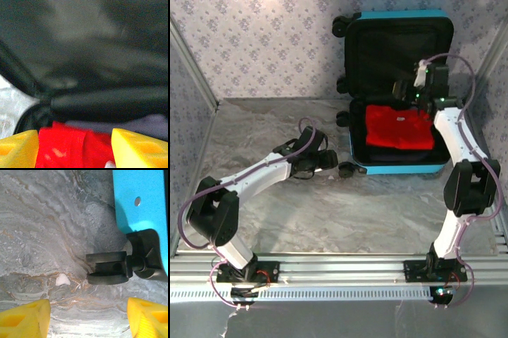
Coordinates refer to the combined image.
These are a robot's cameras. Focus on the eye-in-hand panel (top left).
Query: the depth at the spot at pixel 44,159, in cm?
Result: about 22.0 cm
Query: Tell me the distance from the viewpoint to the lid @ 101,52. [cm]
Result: about 21.0 cm
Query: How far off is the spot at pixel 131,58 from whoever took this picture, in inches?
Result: about 8.4 in
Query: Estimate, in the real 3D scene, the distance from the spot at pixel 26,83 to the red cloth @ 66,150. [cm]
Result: about 16.9 cm
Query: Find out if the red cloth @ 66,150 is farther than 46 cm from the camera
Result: no
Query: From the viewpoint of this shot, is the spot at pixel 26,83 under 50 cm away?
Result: yes
